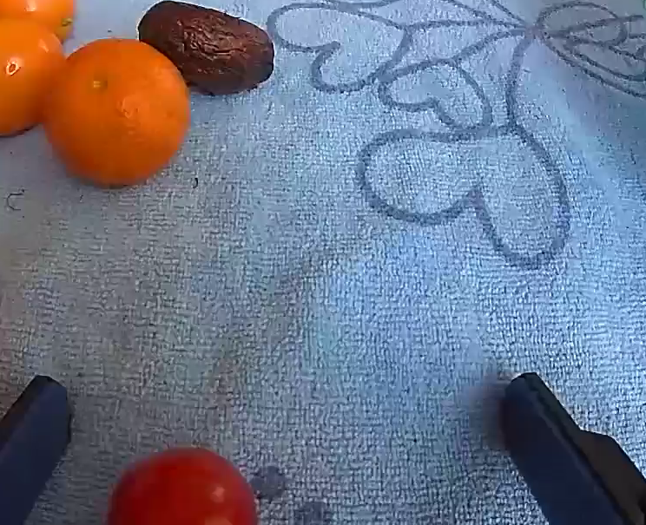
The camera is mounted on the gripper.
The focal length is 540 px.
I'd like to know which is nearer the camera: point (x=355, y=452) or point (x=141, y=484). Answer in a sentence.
The nearer to the camera, of point (x=355, y=452) and point (x=141, y=484), is point (x=141, y=484).
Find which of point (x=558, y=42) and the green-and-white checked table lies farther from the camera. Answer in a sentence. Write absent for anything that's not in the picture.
absent
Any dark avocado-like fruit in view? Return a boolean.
true
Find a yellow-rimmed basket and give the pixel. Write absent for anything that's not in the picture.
absent
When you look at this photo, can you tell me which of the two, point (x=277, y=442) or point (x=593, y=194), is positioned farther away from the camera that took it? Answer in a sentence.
Of point (x=277, y=442) and point (x=593, y=194), the one sitting further away is point (x=593, y=194).
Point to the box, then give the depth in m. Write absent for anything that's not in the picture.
absent
